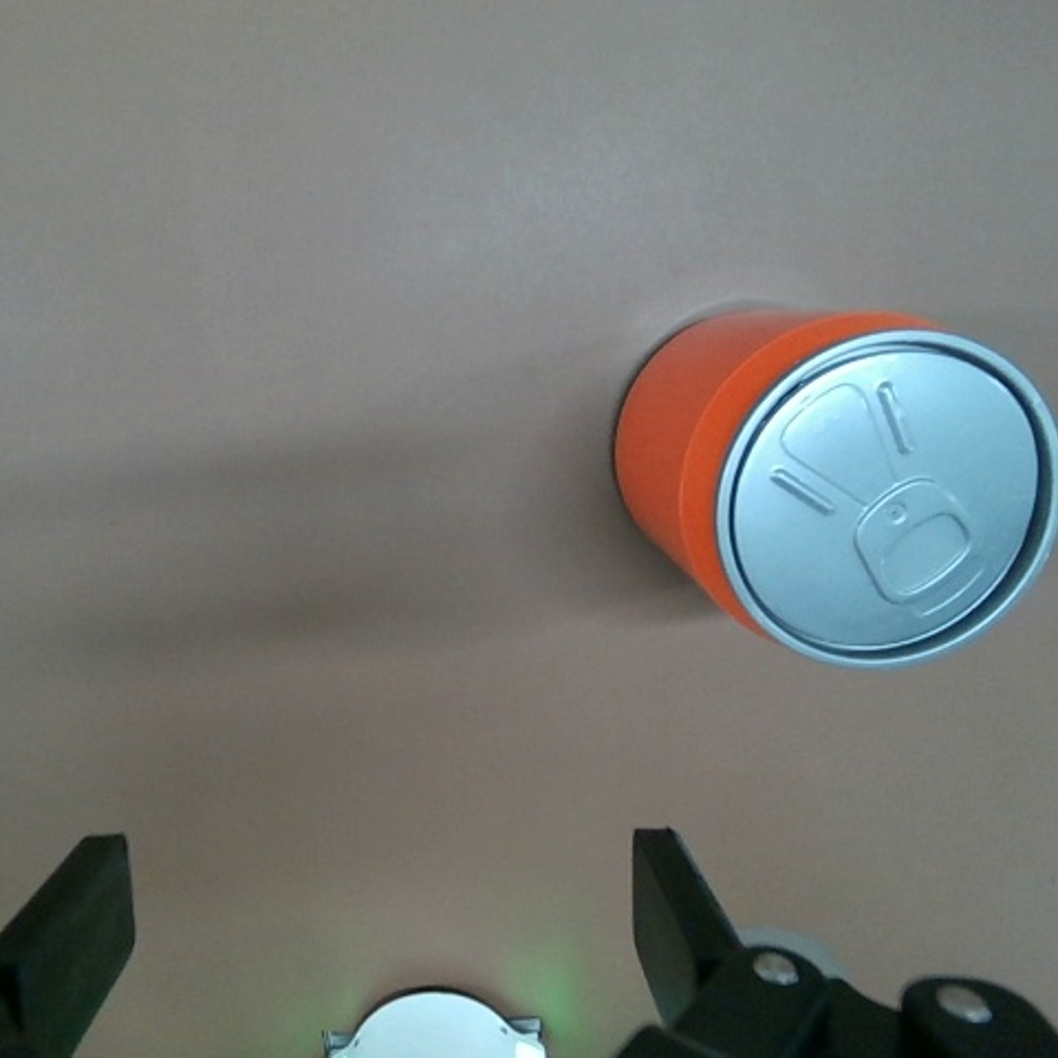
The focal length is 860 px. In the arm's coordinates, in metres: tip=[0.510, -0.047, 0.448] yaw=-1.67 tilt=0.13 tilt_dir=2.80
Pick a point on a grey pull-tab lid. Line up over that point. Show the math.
Grey pull-tab lid: at (891, 490)
Spot straight below the gripper: (437, 465)
Offset right in the image ≈ 0.219 m
Offset up in the image ≈ 0.019 m, ignoring height (the point only appears below the landing spot because of the viewpoint)
Image right, in the arm's axes = (cos(yaw), sin(yaw)) = (cos(-1.67), sin(-1.67)) = (-0.099, -0.995)
Image up, in the arm's axes = (-sin(yaw), cos(yaw)) = (0.995, -0.099)
Move = offset right * image right + offset up * image up = 0.219 * (-0.099, -0.995) + 0.019 * (0.995, -0.099) = (-0.003, -0.220) m
New position = tip + move = (0.510, -0.047) + (-0.003, -0.220) = (0.507, -0.267) m
Distance to move = sqrt((-0.003)^2 + (-0.220)^2) = 0.220 m
Lined up already (within 0.02 m)? 0.220 >= 0.02, so no
